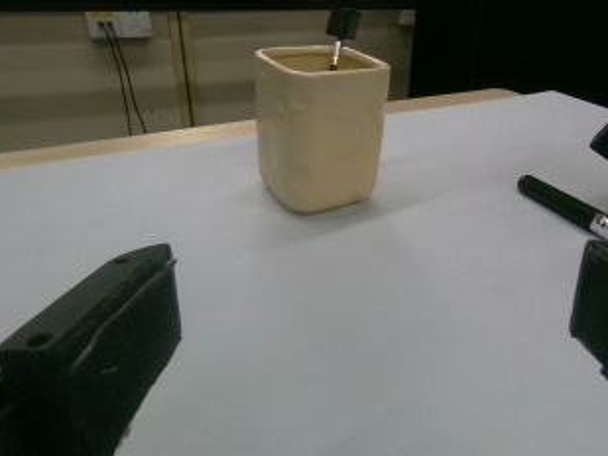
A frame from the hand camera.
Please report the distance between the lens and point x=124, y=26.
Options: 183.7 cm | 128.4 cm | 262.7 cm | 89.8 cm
128.4 cm
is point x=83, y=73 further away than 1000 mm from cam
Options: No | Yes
Yes
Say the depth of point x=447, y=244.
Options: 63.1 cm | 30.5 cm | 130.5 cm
30.5 cm
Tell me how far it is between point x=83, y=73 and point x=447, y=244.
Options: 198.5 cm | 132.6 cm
132.6 cm
